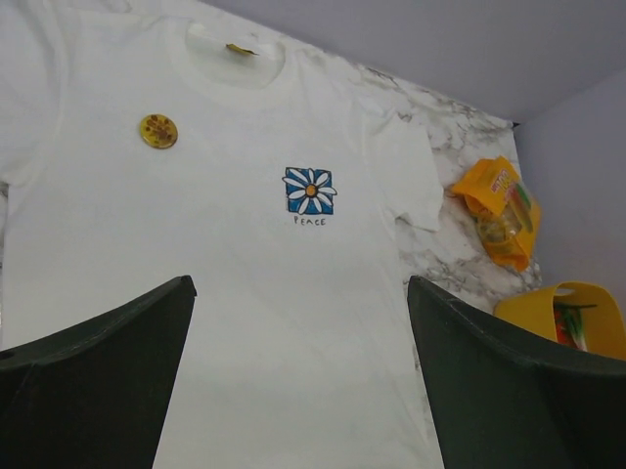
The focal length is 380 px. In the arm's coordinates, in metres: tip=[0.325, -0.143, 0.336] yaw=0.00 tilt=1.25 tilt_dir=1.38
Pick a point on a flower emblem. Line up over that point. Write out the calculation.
Flower emblem: pixel (309, 186)
Going straight down, the gripper lands at: (168, 340)
Gap right in the picture ≈ 0.169 m
Gap up in the picture ≈ 0.222 m
Picture right, in the arm's axes = (cos(yaw), sin(yaw)) = (cos(0.00), sin(0.00)) = (1.000, 0.000)
Picture up, in the arm's axes = (-sin(yaw), cos(yaw)) = (0.000, 1.000)
Move = gap right × picture right + gap up × picture up = 0.169 × (1.000, 0.000) + 0.222 × (0.000, 1.000) = (0.169, 0.222) m
New position = tip + move = (0.325, -0.143) + (0.169, 0.222) = (0.494, 0.079) m
Length of the move = √(0.169² + 0.222²) = 0.279 m
Lined up to begin with (within 0.02 m)? 0.279 ≥ 0.02, so no
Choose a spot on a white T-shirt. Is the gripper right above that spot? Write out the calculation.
White T-shirt: pixel (275, 197)
Going straight down, the gripper lands at: (168, 340)
Gap right in the picture ≈ 0.117 m
Gap up in the picture ≈ 0.193 m
Picture right, in the arm's axes = (cos(yaw), sin(yaw)) = (cos(0.00), sin(0.00)) = (1.000, 0.000)
Picture up, in the arm's axes = (-sin(yaw), cos(yaw)) = (0.000, 1.000)
Move = gap right × picture right + gap up × picture up = 0.117 × (1.000, 0.000) + 0.193 × (0.000, 1.000) = (0.117, 0.193) m
New position = tip + move = (0.325, -0.143) + (0.117, 0.193) = (0.442, 0.050) m
Length of the move = √(0.117² + 0.193²) = 0.226 m
Lined up (within 0.02 m)? 0.226 ≥ 0.02, so no
